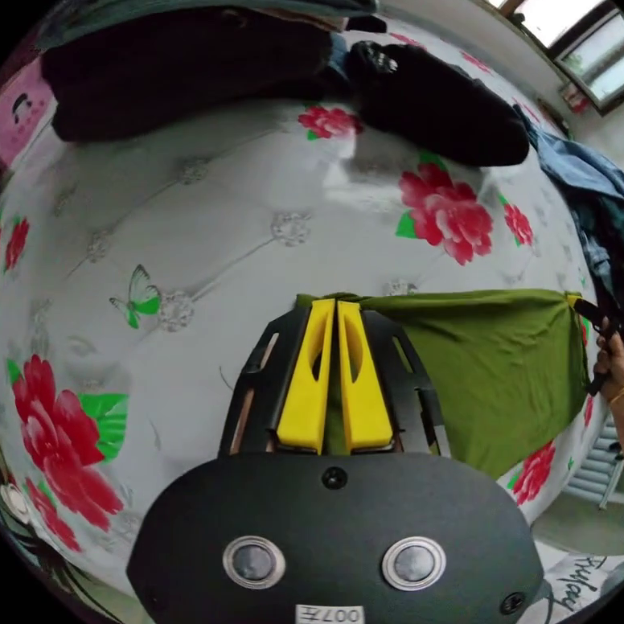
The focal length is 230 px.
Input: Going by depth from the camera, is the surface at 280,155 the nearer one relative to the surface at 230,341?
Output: No
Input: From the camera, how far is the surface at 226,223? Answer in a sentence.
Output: The estimated depth of the surface at 226,223 from the camera is 0.177 meters.
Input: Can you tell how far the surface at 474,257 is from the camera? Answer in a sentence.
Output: Seen from the camera, the surface at 474,257 lies at a depth of 0.210 meters.
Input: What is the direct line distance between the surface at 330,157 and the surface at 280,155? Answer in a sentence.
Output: The segment joining the surface at 330,157 and the surface at 280,155 has a length of 0.053 meters.
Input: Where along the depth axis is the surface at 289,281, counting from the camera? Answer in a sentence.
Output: From the viewpoint of this photo, the surface at 289,281 is 0.177 meters away.
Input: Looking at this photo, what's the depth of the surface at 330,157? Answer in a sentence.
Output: The camera is separated from the surface at 330,157 by 0.203 meters.
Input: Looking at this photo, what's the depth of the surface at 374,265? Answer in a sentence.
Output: The surface at 374,265 appears at a camera distance of 0.190 meters.
